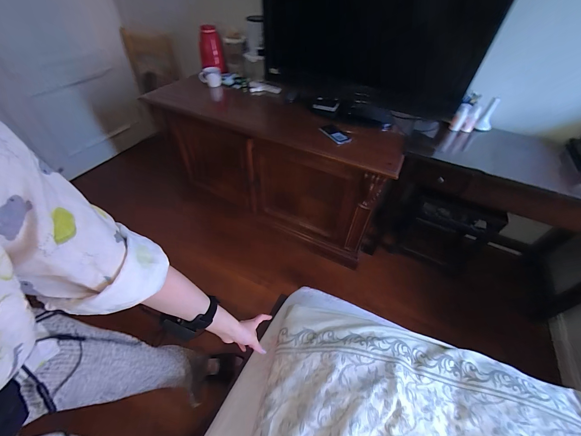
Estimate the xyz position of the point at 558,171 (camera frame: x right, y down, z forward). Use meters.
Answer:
(1.228, -0.214, 1.118)

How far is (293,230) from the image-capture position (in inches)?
61.69

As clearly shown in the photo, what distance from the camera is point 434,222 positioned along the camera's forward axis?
4.712 feet

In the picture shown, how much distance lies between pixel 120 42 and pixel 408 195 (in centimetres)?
238.5

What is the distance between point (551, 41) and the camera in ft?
3.374

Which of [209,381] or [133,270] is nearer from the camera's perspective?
[133,270]

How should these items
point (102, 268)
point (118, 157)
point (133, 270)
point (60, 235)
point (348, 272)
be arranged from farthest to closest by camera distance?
1. point (118, 157)
2. point (348, 272)
3. point (133, 270)
4. point (102, 268)
5. point (60, 235)

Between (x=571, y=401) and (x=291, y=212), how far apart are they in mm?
1223

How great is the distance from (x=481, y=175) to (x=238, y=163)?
3.885ft

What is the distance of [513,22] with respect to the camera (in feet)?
3.197

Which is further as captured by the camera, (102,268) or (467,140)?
(467,140)

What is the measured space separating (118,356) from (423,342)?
72.6 cm

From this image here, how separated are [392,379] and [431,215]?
1078 mm

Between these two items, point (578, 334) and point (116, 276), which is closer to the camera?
point (116, 276)

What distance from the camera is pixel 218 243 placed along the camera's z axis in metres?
1.963

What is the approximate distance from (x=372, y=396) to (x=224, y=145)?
1274 mm

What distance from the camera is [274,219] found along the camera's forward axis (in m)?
1.613

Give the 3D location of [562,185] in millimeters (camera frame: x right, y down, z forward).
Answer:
(1228, -148, 1101)

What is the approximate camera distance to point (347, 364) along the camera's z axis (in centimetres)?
54.1

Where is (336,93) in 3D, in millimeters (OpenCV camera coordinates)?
(262, -707, 1384)

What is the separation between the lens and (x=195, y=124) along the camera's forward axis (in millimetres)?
1316

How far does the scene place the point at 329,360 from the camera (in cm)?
54.5

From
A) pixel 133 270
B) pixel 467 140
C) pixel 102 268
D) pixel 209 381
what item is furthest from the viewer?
pixel 467 140
